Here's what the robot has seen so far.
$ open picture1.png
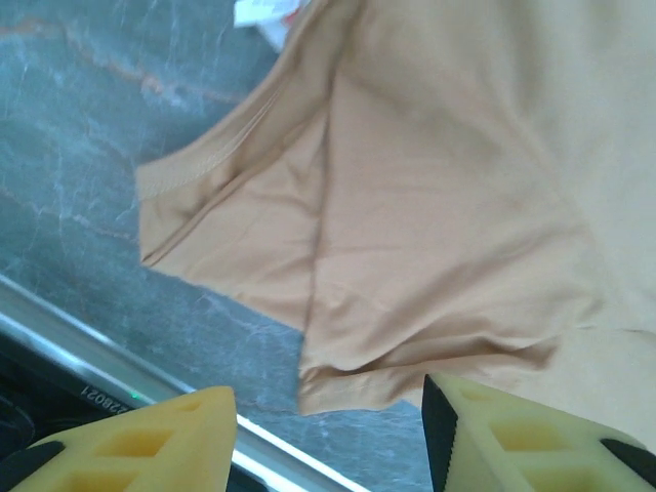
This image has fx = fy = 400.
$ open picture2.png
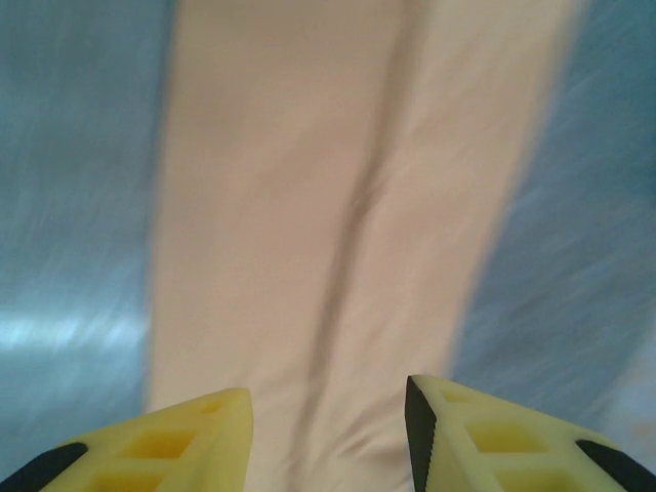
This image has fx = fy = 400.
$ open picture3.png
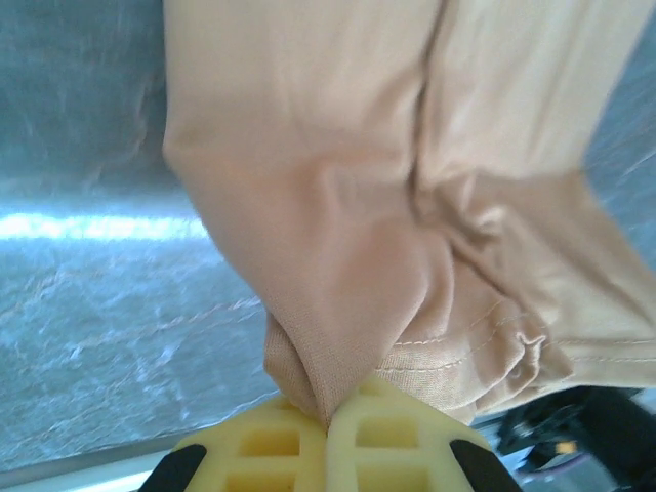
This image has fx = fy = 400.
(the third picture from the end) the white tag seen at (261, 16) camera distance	16.1 centimeters.
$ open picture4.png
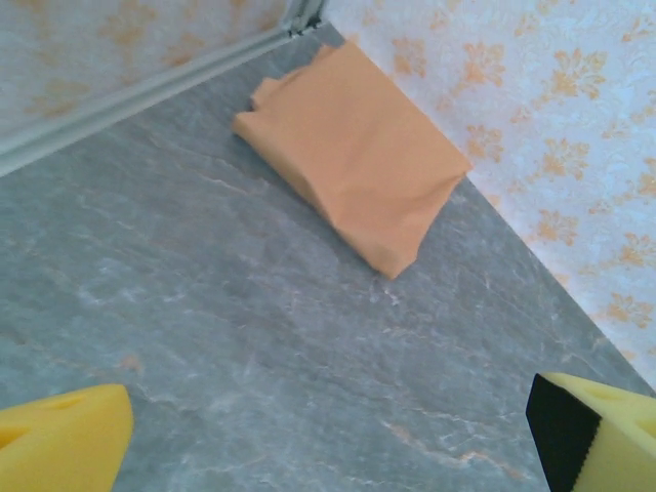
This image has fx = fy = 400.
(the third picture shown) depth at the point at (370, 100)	14.5 centimeters.
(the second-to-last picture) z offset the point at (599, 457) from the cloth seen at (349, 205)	19.5 centimeters.
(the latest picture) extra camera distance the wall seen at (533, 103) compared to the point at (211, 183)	6.9 centimeters.
